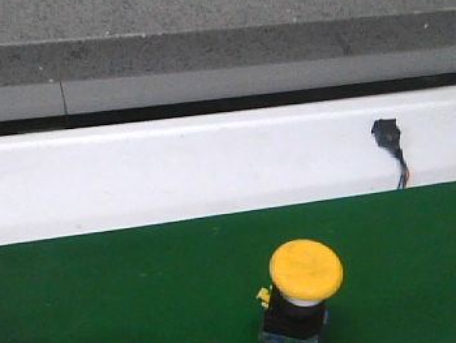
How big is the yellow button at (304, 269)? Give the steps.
True size ~ 3.8 cm
Opposite edges: (270, 269), (343, 269)
Apparent size = 343 - 270 = 73 px
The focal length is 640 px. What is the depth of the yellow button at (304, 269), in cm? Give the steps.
Depth = focal length * true size / apparent size = 640 * 3.8 / 73 = 33.3 cm
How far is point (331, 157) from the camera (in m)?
0.577
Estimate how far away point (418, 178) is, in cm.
56.4
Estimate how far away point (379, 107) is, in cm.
61.8
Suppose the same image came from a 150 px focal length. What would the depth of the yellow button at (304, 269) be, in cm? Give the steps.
Depth = focal length * true size / apparent size = 150 * 3.8 / 73 = 7.8 cm
